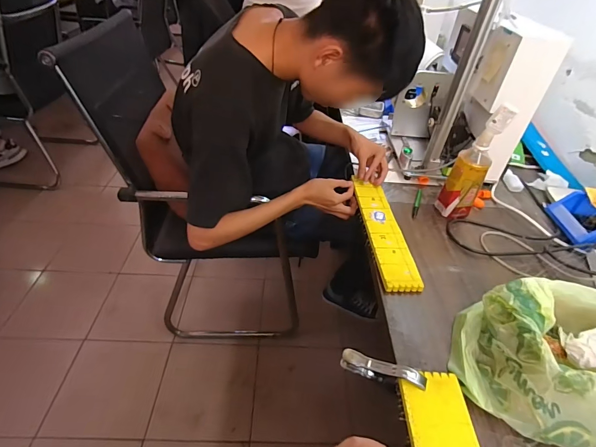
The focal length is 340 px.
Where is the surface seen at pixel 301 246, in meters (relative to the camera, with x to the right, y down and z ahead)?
(0.011, 0.065, 0.992)

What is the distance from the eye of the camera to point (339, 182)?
2.653 feet

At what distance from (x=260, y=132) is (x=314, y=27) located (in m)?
0.249

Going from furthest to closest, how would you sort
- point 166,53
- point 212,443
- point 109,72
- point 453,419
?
point 166,53, point 212,443, point 109,72, point 453,419

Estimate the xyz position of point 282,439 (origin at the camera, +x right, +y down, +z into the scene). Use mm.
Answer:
(-47, 639, 1012)

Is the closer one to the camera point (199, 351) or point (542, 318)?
point (542, 318)

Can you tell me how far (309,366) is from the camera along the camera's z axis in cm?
113.7

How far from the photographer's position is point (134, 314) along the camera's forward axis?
1.306 meters

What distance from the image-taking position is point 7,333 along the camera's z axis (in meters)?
1.209

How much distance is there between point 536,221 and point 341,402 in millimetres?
752

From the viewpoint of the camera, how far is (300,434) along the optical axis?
102.4 centimetres

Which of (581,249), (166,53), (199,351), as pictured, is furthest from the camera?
(166,53)

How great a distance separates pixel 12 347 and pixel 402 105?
148.3 centimetres

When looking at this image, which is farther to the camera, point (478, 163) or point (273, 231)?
point (273, 231)

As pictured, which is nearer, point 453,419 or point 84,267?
point 453,419

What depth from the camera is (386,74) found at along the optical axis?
0.593 metres

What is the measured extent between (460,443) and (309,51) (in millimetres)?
649

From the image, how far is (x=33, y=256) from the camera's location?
5.035 ft

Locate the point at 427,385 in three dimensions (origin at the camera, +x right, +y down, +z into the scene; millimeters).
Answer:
(177, 220, 465)

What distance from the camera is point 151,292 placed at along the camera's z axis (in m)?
1.379

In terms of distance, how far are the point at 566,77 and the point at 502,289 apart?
2.700 feet

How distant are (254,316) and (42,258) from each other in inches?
39.52

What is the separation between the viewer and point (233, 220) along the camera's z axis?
2.534 ft
